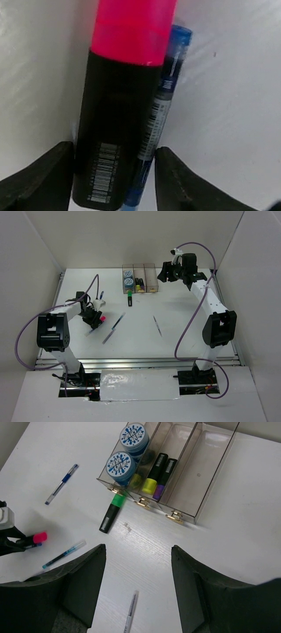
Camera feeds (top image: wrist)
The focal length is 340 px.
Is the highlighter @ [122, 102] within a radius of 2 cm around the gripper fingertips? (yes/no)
no
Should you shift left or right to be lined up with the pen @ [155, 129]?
right
